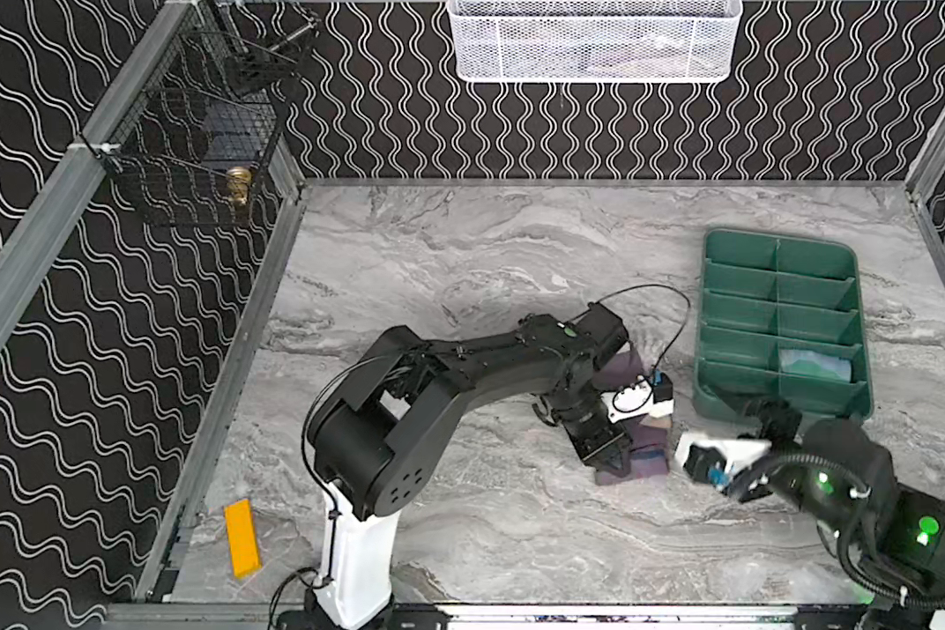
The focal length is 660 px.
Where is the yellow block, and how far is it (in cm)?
(242, 522), 85.0 cm
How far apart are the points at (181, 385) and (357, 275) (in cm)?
29.8
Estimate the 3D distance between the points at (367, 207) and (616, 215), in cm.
45.2
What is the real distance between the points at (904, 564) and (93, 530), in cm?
86.7
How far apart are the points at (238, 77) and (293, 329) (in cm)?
38.4
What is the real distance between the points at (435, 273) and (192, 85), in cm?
45.1
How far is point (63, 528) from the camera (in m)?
0.712
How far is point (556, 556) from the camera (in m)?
0.827
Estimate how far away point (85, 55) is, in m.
0.742
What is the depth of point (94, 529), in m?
0.766
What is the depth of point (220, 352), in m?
1.037
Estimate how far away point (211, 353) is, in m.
1.012
